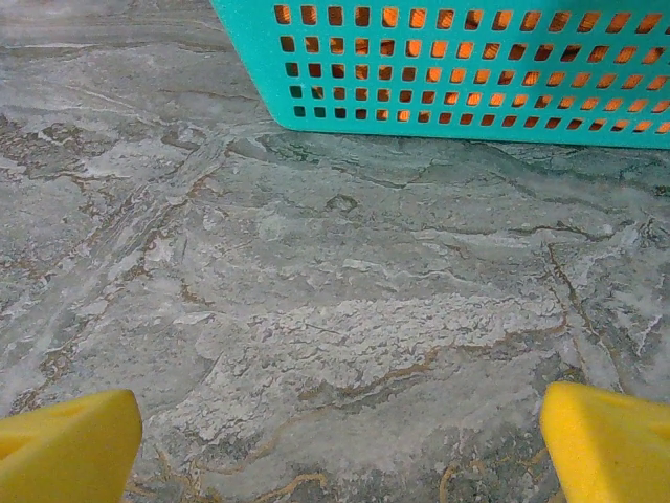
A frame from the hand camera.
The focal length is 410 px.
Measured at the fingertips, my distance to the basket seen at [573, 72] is 16.8 cm.
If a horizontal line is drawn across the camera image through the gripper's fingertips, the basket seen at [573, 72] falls above it.
